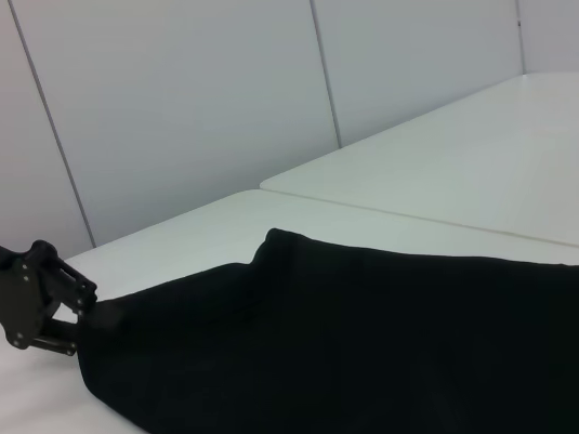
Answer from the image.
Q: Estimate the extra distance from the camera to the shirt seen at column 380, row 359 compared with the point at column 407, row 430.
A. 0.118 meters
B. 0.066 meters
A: B
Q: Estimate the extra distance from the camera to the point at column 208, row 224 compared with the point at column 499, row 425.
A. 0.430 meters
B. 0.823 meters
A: A
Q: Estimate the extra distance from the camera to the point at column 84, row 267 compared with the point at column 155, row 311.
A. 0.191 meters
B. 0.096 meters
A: A
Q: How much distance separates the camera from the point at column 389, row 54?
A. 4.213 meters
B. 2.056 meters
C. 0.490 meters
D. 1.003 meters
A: D
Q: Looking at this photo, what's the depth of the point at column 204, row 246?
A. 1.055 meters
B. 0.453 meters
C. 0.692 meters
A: C
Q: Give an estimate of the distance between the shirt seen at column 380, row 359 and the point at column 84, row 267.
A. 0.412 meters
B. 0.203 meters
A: A
